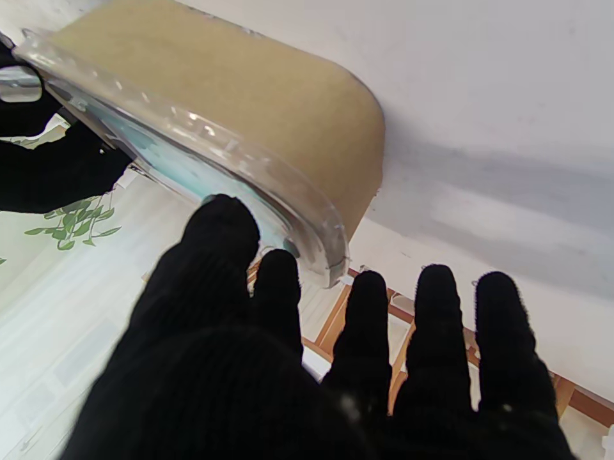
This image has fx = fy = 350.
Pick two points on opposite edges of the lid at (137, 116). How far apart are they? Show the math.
True size: about 15.5 cm
Edges: (22, 44), (347, 250)
Size in the image = sqrt((347 - 22)^2 + (250 - 44)^2) = 385 px
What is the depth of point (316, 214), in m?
0.114
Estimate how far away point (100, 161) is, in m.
0.204
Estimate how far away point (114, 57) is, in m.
0.128
